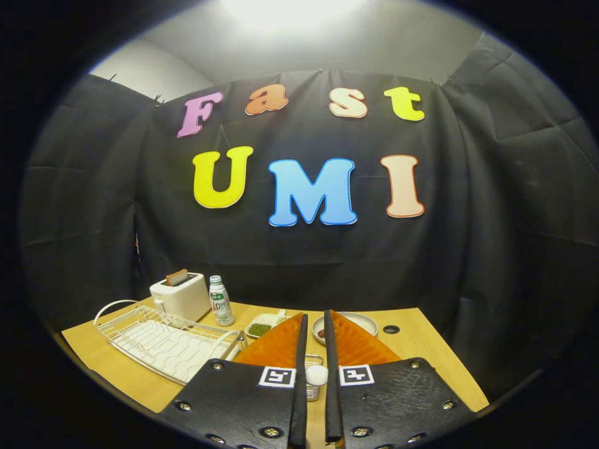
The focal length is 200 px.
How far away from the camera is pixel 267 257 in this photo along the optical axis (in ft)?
2.66

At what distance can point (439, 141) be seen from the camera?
2.277 ft

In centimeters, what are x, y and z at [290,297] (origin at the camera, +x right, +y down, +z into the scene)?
(-4.3, 34.5, 80.2)

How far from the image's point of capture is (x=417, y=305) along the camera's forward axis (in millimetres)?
735

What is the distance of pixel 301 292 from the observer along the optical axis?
0.80m

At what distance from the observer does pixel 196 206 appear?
848 millimetres

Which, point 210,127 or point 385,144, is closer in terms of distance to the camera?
point 385,144

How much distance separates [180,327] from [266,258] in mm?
462

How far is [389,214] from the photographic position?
0.75 meters

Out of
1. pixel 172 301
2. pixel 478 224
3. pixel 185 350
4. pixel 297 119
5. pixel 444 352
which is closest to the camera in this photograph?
pixel 444 352

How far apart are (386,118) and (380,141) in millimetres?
159

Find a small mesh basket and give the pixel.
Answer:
[313, 362]

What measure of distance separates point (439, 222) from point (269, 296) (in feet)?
2.64

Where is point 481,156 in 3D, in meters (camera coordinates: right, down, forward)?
(0.746, -0.348, 0.550)

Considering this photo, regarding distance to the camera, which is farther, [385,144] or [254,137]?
[254,137]

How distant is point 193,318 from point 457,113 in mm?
1483

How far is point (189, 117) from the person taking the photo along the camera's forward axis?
860 mm

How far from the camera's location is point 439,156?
2.292 ft
